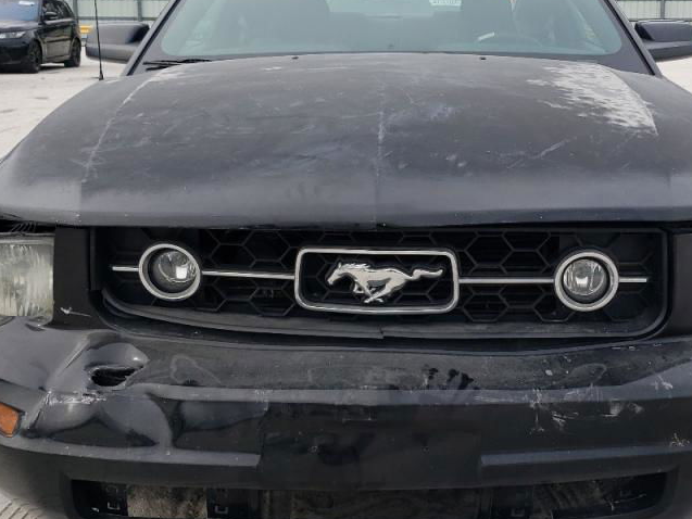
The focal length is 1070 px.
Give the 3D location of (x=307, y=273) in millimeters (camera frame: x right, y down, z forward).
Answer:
(-72, 26, 2064)

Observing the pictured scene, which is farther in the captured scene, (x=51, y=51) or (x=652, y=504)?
(x=51, y=51)

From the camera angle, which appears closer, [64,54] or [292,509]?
[292,509]

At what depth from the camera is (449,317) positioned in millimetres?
2046

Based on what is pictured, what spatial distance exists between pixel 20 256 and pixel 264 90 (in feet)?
2.35

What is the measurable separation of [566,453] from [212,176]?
2.82ft

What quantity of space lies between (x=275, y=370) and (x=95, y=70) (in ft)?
68.4

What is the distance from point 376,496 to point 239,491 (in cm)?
26

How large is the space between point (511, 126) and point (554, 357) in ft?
1.83

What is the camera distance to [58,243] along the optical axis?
2.13 metres

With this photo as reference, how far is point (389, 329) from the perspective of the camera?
202 cm

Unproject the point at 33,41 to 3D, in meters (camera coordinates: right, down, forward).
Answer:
(-5.70, -3.99, 19.95)

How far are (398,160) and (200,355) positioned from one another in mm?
532

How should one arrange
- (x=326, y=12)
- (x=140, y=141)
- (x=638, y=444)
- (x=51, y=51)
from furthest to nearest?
(x=51, y=51) > (x=326, y=12) > (x=140, y=141) > (x=638, y=444)

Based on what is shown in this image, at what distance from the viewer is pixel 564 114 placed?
7.74 ft

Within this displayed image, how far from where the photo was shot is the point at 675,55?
3.68 meters

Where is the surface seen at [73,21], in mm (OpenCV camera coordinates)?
(-5459, -4800, 21833)

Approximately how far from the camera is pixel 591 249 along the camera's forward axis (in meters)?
2.04

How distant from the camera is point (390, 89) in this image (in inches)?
99.1

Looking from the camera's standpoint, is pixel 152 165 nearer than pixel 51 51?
Yes

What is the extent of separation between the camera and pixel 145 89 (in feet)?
9.02

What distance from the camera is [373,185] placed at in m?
2.02

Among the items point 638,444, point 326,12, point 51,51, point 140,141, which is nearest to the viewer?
point 638,444
